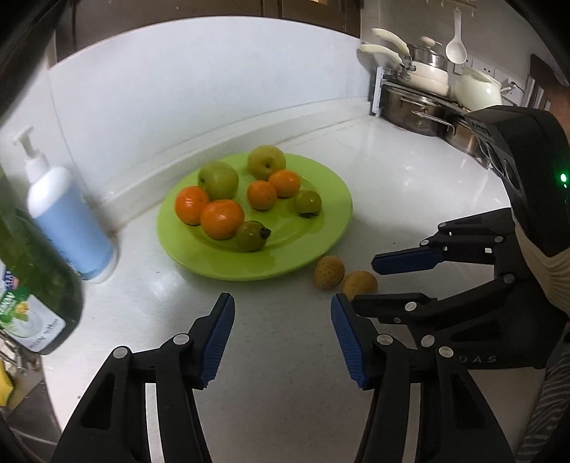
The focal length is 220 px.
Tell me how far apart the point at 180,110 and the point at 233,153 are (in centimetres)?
11.4

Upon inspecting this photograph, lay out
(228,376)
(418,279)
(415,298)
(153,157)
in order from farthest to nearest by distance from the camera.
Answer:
(153,157) → (418,279) → (228,376) → (415,298)

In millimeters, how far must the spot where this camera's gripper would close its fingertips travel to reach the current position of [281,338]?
44

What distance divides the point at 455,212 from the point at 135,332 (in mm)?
421

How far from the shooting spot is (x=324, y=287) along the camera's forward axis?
17.1 cm

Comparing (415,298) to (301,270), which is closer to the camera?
(415,298)

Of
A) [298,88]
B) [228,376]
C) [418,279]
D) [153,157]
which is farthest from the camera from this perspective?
[298,88]

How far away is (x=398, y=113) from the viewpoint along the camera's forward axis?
0.480m

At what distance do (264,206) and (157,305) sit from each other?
5.81 inches

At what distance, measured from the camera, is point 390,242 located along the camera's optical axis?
0.214 metres

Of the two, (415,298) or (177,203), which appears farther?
(177,203)

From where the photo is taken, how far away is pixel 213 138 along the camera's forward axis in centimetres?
29.5

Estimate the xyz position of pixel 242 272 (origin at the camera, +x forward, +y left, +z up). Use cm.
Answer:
(17.2, 3.2, -2.5)

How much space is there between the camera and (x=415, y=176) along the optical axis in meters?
0.311

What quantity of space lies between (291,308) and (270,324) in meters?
0.022

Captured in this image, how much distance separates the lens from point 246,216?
0.238 metres

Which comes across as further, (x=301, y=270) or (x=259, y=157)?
(x=259, y=157)

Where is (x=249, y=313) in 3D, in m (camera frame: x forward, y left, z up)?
(0.167, 0.026, -0.057)

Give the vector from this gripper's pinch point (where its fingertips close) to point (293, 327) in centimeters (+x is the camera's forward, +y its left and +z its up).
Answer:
(2.8, -0.9, -3.1)

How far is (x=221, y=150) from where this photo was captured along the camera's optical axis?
1.004 ft

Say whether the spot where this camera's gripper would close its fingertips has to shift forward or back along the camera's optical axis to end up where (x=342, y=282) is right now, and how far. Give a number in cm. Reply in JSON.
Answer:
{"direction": "forward", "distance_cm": 5.2}

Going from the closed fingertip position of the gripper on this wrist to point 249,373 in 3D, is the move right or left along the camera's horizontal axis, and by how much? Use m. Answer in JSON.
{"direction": "left", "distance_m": 0.023}

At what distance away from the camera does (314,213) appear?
22.9 cm

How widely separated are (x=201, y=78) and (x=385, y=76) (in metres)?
0.541

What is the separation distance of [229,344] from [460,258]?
184 millimetres

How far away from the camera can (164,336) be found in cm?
15.1

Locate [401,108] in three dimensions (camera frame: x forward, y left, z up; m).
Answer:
(0.461, -0.333, 0.371)
